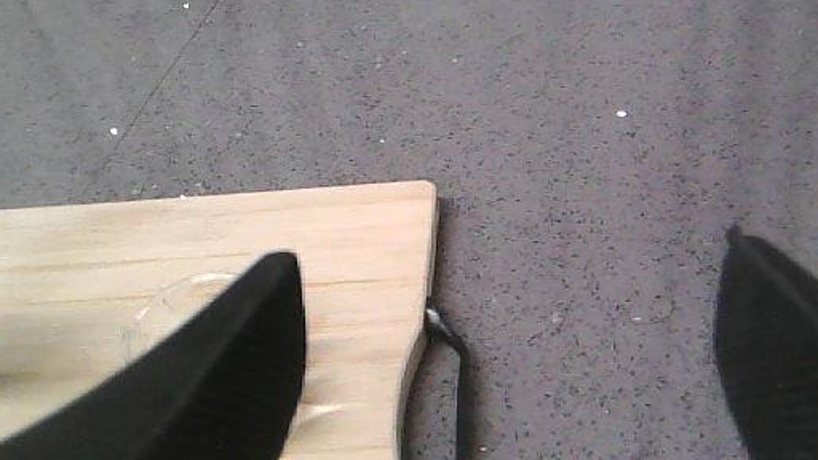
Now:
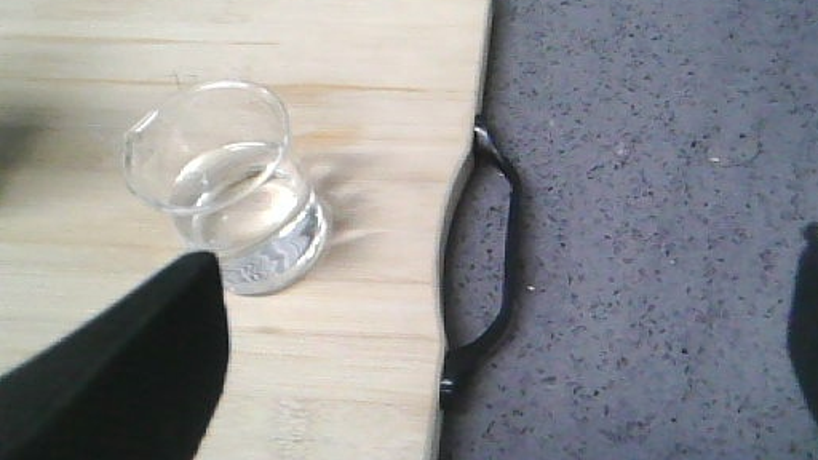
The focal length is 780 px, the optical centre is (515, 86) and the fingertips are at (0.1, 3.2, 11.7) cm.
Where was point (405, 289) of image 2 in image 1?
[366, 455]
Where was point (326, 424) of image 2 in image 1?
out of view
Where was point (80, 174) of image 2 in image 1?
[73, 381]
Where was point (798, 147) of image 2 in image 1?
[705, 302]
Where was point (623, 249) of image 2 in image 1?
[563, 405]
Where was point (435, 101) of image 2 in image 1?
[389, 288]
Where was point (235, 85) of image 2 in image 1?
[221, 276]
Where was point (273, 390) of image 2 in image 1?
out of view
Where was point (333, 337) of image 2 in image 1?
out of view
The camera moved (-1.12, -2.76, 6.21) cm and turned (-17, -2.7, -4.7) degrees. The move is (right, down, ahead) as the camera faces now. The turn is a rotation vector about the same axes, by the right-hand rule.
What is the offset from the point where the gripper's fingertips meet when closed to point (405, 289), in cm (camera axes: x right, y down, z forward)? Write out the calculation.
Match in image 1: (366, 455)
Lens distortion: small
With the camera's turn undone = (366, 455) rotated by (17, 2.7, 4.7) degrees = (397, 188)
Parallax in y = 188 - 289 = -101 px
Pixels from centre = 188 - 86 = 102 px
Depth = (focal length × move down - pixels from centre × move ahead) / parallax = (780 × (-2.76) - 102 × 6.21) / (-101) = (-2152.8 - 633.42) / (-101) = -2786.22 / (-101) = 27.6 cm
Right of the camera = (x - centre x) × depth / focal length = (405 - 515) × 27.6 / 780 = -3.9 cm
Down from the camera = (y - centre y) × depth / focal length = (289 - 86) × 27.6 / 780 = 7.2 cm
Offset = (right, down, depth) - fingertips = (-3.9, 7.2, 27.6) - (0.1, 3.2, 11.7) = (-4.0, 4.0, 15.9) cm
Would the fingertips close on that exact spot? no
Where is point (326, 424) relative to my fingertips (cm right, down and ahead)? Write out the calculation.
Match in image 1: out of view, so can't triangulate
Estimated depth ≈ 23.9 cm
Right of the camera ≈ -5.7 cm
Down from the camera ≈ 10.2 cm
Offset = (right, down, depth) - fingertips = (-5.7, 10.2, 23.9) - (0.1, 3.2, 11.7) = (-5.8, 7.0, 12.2) cm
Would the fingertips close on that exact spot? no
